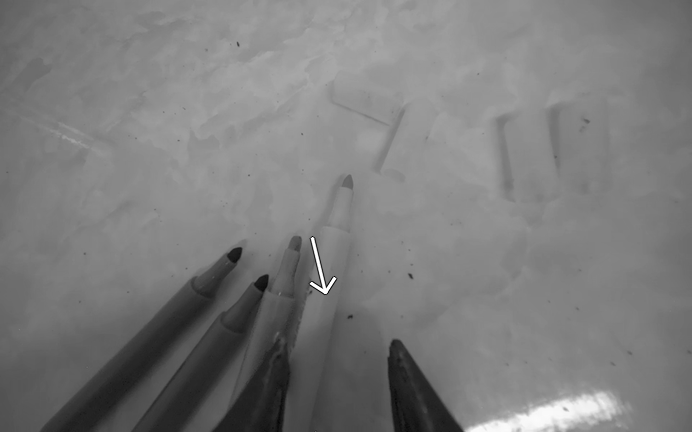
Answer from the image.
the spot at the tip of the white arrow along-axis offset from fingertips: 0.016 m
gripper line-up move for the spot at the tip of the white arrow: left 0.004 m and up 0.015 m
